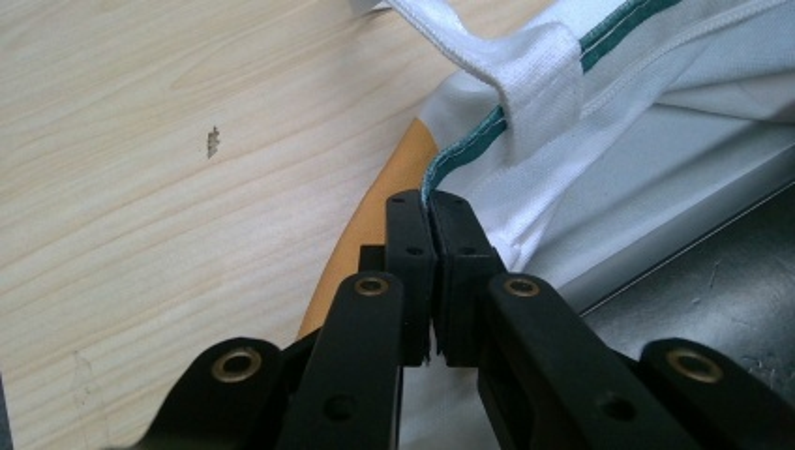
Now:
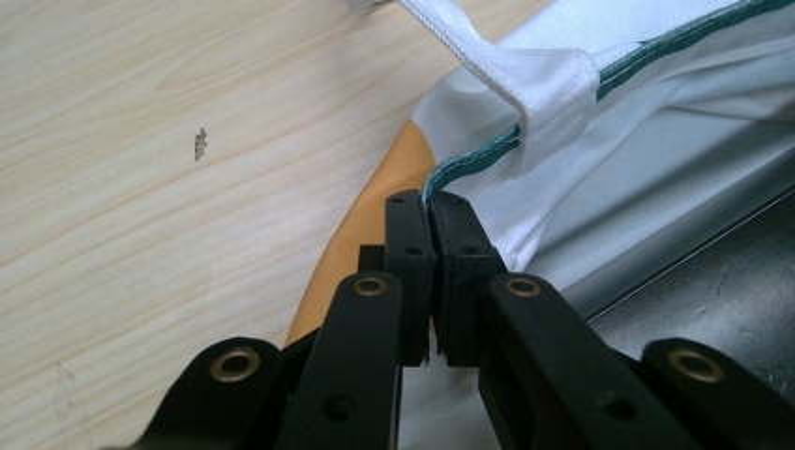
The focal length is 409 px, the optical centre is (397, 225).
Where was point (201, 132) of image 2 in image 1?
[213, 130]
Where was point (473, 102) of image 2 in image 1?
[477, 100]
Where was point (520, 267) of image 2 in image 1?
[523, 261]
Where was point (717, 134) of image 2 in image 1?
[715, 134]
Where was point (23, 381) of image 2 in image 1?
[42, 369]
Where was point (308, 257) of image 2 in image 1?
[318, 251]
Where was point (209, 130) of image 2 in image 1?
[221, 128]
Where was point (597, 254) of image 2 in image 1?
[596, 249]
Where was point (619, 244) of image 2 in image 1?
[618, 240]
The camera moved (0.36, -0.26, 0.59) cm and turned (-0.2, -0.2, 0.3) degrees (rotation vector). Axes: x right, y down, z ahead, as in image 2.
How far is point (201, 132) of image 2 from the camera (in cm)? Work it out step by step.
In image 1: (213, 130)
Lens distortion: small
Corrected for the turn = (213, 130) rotated by (0.2, 0.2, -0.3) degrees = (214, 130)
Shift in x = 214 - 201 = 13 px
Pixels from centre = 214 - 397 = -183 px
Depth = (focal length * move right - pixels from centre * move ahead) / shift = (409 * 0.36 - (-183) * 0.59) / 13 = (147.24 - (-107.97)) / 13 = 255.21 / 13 = 19.6 cm
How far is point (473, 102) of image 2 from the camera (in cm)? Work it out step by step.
In image 1: (477, 100)
Lens distortion: small
Corrected for the turn = (477, 100) rotated by (0.2, 0.2, -0.3) degrees = (478, 98)
Shift in x = 478 - 473 = 5 px, too small to triangulate
Depth by eye ≈ 13.5 cm
